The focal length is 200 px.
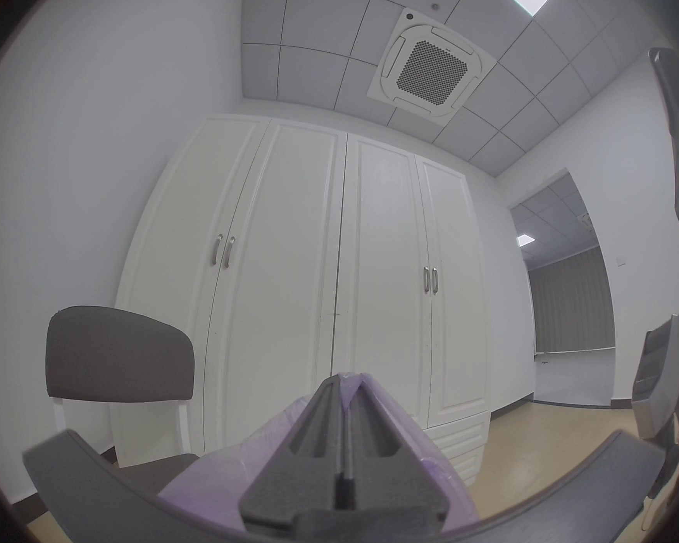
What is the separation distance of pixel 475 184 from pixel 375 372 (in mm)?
2620

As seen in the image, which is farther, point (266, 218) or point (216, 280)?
point (266, 218)

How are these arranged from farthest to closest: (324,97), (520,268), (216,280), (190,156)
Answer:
(520,268)
(324,97)
(190,156)
(216,280)

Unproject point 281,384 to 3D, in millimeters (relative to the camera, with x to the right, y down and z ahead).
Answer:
(-179, 346, 554)

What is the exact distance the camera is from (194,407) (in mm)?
461

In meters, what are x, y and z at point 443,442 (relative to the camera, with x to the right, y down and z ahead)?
(0.425, 0.701, 0.603)

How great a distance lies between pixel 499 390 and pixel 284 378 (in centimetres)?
202.0

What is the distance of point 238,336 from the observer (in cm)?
56.2

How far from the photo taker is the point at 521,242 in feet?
11.575

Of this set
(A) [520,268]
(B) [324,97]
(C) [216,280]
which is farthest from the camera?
(A) [520,268]

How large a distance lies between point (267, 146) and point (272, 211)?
353 millimetres

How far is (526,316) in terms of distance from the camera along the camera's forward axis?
1760 mm

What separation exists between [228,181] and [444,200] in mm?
1027

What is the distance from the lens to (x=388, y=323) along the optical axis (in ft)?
2.284

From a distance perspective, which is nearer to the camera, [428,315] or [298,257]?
[298,257]

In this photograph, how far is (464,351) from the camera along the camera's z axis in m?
0.746

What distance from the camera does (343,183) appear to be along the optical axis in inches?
32.24

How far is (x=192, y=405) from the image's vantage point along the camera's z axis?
1.515 feet

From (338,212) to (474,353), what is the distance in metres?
0.854

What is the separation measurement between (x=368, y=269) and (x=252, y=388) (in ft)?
1.838

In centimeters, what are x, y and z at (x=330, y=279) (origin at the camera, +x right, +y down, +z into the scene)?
(-3.3, 2.8, 68.7)

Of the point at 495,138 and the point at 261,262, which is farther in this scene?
the point at 495,138

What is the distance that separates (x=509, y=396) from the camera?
139.3cm
